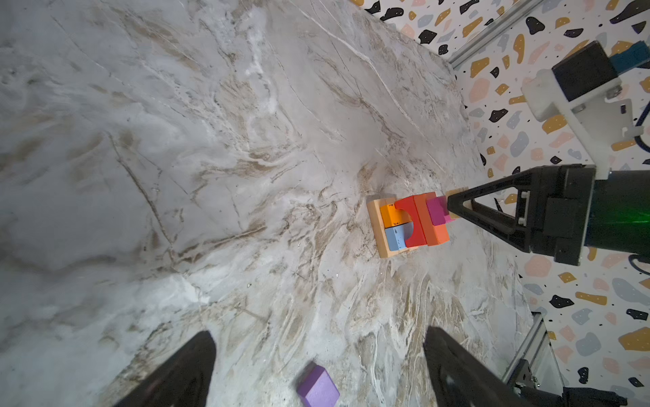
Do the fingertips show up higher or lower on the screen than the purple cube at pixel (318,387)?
higher
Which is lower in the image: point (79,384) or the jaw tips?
point (79,384)
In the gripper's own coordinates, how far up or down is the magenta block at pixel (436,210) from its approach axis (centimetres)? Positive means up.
-3.1
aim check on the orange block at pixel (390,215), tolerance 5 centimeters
no
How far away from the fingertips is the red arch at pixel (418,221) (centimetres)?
23.2
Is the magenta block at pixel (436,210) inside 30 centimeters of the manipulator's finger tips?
yes
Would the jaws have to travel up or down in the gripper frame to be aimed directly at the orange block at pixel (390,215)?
down
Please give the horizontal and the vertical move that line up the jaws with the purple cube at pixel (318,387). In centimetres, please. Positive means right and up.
[-0.2, -14.1]
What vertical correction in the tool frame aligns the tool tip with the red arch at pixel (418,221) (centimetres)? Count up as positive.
-5.1
